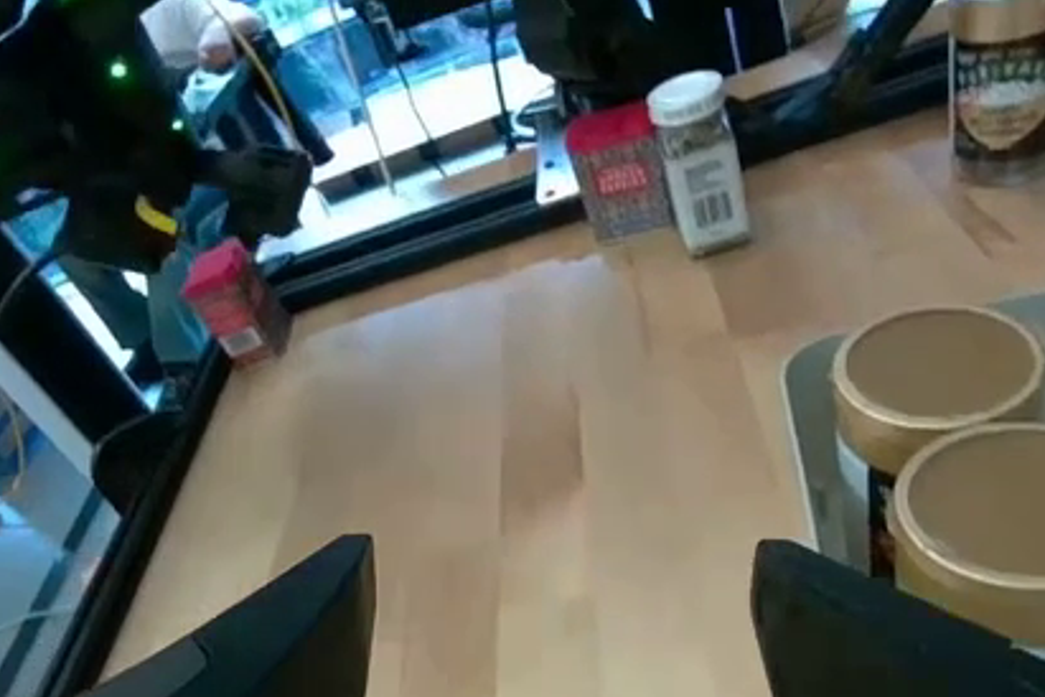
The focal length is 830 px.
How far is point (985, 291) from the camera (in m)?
0.424
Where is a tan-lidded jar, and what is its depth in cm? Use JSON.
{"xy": [936, 370], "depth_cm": 25.1}
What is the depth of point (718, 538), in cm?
37.4
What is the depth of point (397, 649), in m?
0.396
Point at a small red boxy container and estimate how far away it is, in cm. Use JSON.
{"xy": [232, 298], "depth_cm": 63.5}
